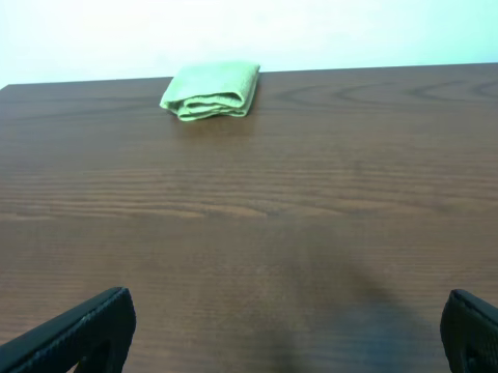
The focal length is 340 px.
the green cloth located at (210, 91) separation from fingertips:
16 in.
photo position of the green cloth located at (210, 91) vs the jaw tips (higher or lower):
Higher.
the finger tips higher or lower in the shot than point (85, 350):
Higher.
